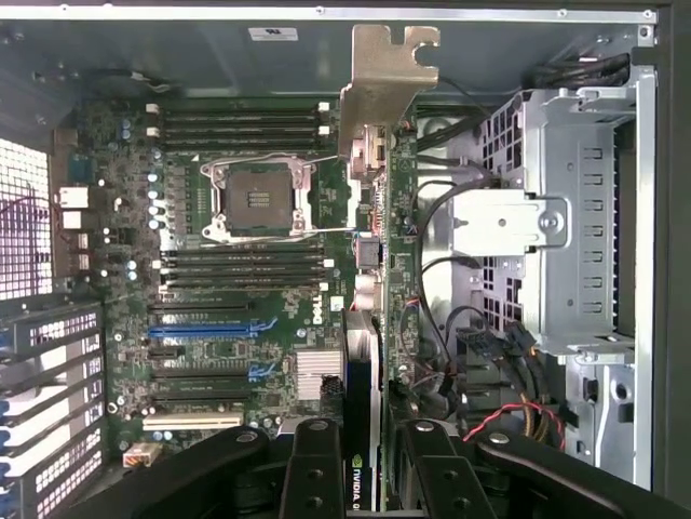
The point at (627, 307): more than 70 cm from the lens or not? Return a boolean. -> False
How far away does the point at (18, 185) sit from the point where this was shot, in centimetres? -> 30.5 cm
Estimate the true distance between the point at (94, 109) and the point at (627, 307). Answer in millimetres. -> 470 mm
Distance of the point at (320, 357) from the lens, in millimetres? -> 384 mm
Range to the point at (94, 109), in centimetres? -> 37.4 cm
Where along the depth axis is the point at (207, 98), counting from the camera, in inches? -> 14.8 in
